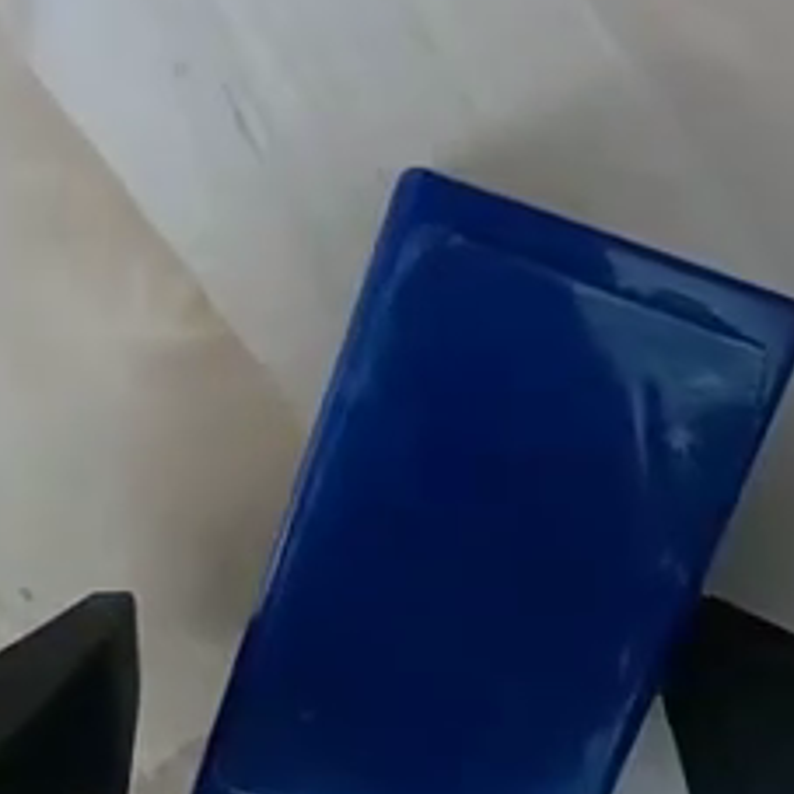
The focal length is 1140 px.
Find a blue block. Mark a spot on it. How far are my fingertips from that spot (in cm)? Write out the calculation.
Where the fingertips would meet: at (406, 669), depth ≈ 11.0 cm
Blue block: at (508, 561), depth ≈ 8.9 cm
Forward = object depth - fingertip depth = 8.9 - 11.0 = -2.1 cm
Right of the fingertips ≈ 0.6 cm
Down from the fingertips ≈ -1.2 cm
Total distance = √(forward² + right² + down²) = √((-2.1)² + 0.6² + (-1.2)²) = 2.5 cm
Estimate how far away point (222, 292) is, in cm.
10.4
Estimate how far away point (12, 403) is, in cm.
10.8
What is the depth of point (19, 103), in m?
0.102
